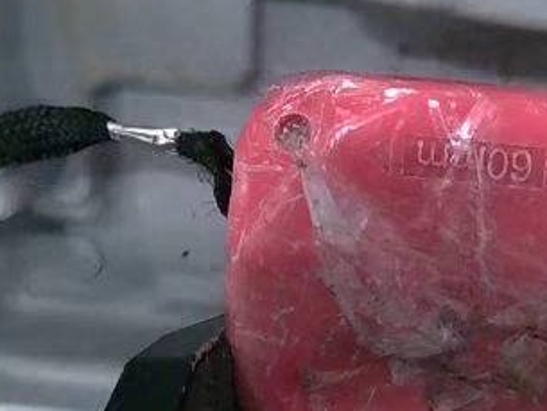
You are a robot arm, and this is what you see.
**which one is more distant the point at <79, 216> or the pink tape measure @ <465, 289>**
the point at <79, 216>

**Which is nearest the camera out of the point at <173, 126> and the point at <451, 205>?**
the point at <451, 205>

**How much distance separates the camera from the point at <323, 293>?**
8.4 cm

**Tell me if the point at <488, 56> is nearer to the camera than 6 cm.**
no

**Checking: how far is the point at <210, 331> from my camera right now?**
9.2 cm

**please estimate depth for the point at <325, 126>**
8.3 cm

